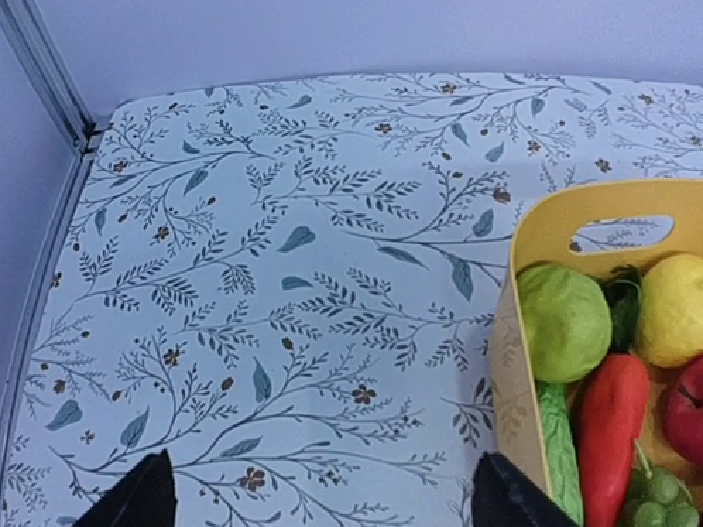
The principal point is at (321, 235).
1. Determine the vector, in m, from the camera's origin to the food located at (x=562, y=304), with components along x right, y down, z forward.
(0.133, 0.038, 0.242)
